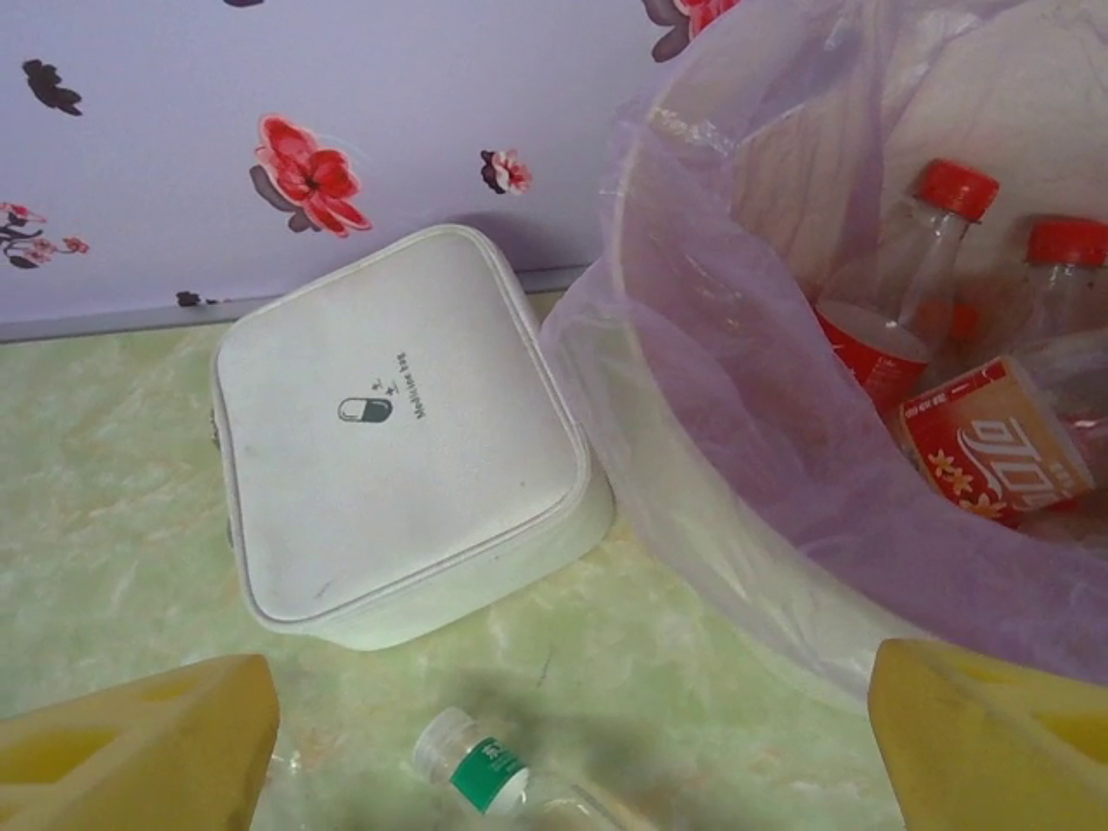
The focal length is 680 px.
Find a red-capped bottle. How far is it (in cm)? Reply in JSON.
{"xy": [887, 307], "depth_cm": 34.1}
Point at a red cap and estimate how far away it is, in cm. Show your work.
Pixel: (953, 186)
Endpoints: (925, 173), (989, 203)
Apparent span = sqrt((989 - 925)^2 + (203 - 173)^2) = 71 px
Physical span: about 3.0 cm
Depth = focal length * physical span / apparent span = 680 * 3.0 / 71 = 28.7 cm
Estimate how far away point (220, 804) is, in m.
0.081
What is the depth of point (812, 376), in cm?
19.3
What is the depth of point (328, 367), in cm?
46.6
